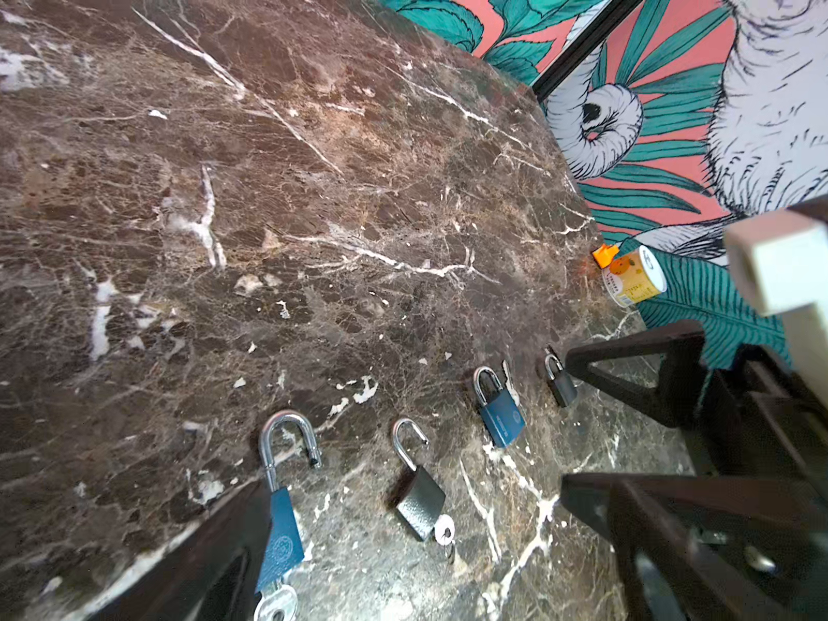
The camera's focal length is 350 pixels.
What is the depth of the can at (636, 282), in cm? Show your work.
Real size ≈ 7.2 cm
Endpoints: (623, 255), (644, 299)
Size in the image = √((644 - 623)² + (299 - 255)²) = 49 px
Depth = focal length × real size / size in the image = 350 × 7.2 / 49 = 51.4 cm
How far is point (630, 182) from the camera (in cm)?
68.1
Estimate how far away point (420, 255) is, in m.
0.329
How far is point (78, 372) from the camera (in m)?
0.161
